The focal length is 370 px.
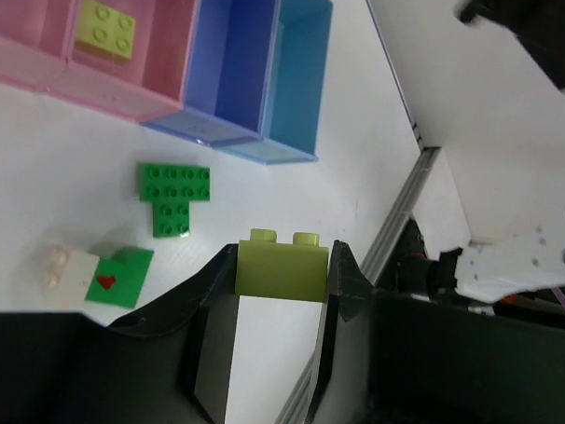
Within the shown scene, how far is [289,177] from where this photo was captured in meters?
0.439

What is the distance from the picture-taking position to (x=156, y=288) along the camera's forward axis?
1.056ft

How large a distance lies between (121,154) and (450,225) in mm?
700

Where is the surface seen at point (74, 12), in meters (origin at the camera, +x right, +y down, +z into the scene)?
(-0.120, -0.115, 0.207)

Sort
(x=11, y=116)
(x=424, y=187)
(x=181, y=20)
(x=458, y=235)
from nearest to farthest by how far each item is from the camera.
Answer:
(x=11, y=116) → (x=181, y=20) → (x=424, y=187) → (x=458, y=235)

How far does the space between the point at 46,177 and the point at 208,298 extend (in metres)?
0.230

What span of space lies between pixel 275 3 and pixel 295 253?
0.275 meters

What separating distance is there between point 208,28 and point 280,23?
0.100 m

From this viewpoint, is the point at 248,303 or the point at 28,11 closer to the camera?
the point at 28,11

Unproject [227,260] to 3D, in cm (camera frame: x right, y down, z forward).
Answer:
(-1.8, 1.6, 12.3)

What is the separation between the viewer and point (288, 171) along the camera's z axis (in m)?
0.438

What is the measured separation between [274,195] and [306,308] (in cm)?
15.6

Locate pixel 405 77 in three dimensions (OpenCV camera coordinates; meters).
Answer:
(0.224, -0.245, 0.670)

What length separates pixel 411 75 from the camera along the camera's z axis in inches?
25.94

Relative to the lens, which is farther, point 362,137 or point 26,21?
point 362,137

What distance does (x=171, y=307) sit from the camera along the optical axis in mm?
85

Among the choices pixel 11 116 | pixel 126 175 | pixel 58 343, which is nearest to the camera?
pixel 58 343

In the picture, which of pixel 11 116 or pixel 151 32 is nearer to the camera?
pixel 11 116

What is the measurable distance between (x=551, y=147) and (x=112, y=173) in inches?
27.12

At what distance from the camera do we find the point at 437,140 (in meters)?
0.732

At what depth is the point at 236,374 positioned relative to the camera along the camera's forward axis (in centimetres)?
38.9

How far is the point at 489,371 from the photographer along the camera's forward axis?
0.120ft

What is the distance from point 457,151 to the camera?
727mm
